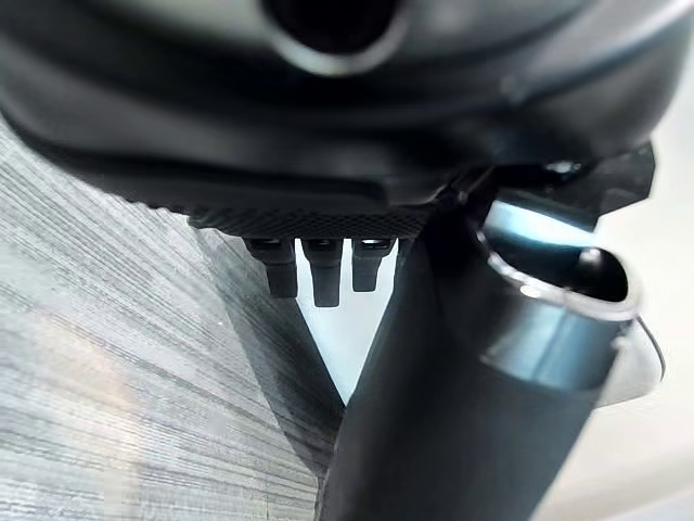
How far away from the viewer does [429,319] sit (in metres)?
0.07

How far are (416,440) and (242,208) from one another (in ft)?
0.21

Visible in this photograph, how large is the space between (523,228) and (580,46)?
3.0cm

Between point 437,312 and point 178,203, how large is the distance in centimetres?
5.7

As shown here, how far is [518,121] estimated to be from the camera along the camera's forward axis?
50mm

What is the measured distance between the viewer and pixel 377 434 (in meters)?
0.08

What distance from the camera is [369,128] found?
0.05m

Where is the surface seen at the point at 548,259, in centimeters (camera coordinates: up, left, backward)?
(0.3, -3.8, -6.7)

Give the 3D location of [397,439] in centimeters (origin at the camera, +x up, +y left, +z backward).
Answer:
(-4.0, -0.8, -7.9)

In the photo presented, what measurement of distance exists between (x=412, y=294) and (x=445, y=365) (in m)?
0.02

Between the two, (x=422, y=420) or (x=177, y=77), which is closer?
(x=177, y=77)

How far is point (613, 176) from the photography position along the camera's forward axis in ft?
0.20

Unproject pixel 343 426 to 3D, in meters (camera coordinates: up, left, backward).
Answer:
(-0.049, 0.006, -0.105)

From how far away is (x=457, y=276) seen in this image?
0.06 meters

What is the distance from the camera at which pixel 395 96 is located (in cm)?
4.8

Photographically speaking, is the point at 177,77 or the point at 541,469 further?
the point at 541,469

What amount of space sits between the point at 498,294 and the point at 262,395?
58.9cm

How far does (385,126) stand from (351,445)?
0.09 meters

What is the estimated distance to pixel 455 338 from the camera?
0.07 metres

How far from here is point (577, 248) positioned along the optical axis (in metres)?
0.07

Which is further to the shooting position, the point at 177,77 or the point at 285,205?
the point at 285,205
